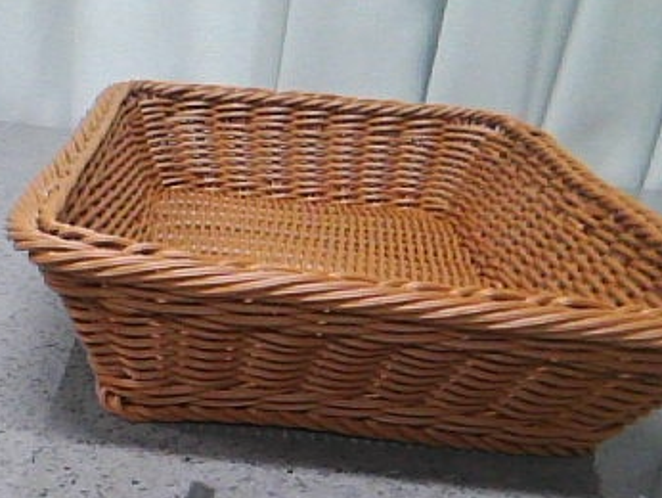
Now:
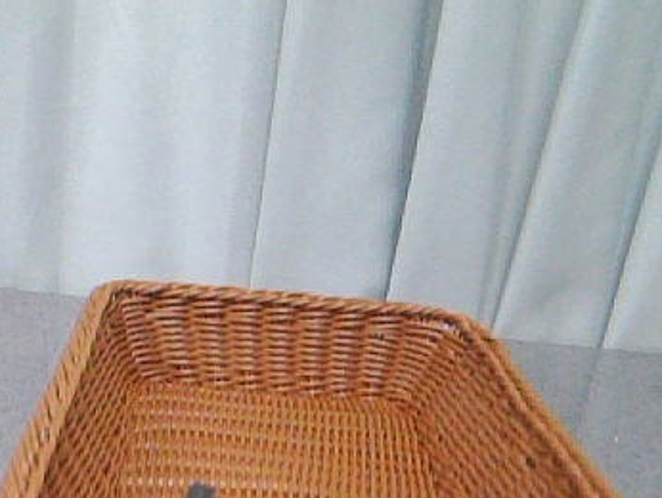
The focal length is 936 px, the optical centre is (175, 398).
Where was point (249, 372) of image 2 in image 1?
[277, 181]
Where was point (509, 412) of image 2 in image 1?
[564, 189]
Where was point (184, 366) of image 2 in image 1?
[208, 174]
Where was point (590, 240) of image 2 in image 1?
[634, 68]
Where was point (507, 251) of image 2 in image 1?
[547, 80]
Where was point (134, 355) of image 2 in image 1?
[155, 160]
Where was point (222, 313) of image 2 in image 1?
[248, 116]
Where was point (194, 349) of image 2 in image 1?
[218, 156]
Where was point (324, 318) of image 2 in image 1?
[357, 122]
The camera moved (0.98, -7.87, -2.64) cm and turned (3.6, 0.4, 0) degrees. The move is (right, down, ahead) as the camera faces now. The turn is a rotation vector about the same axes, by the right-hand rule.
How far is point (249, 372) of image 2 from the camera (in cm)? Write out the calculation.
In image 1: (277, 181)
Lens distortion: small
With the camera's turn undone = (277, 181) rotated by (-3.6, -0.4, 0) degrees = (269, 242)
Parallax in y = 242 − 372 = -130 px
Pixels from centre = 242 − 398 = -156 px
Depth = (focal length × move down − pixels from centre × move ahead) ÷ parallax = (936 × (-7.87) − (-156) × (-2.64)) ÷ (-130) = (-7366.32 − 411.84) ÷ (-130) = -7778.16 ÷ (-130) = 59.8 cm
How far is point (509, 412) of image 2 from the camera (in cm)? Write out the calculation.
In image 1: (564, 189)
Lens distortion: small
With the camera's turn undone = (564, 189) rotated by (-3.6, -0.4, 0) degrees = (552, 250)
Parallax in y = 250 − 412 = -162 px
Pixels from centre = 250 − 398 = -148 px
Depth = (focal length × move down − pixels from centre × move ahead) ÷ parallax = (936 × (-7.87) − (-148) × (-2.64)) ÷ (-162) = (-7366.32 − 390.72) ÷ (-162) = -7757.04 ÷ (-162) = 47.9 cm
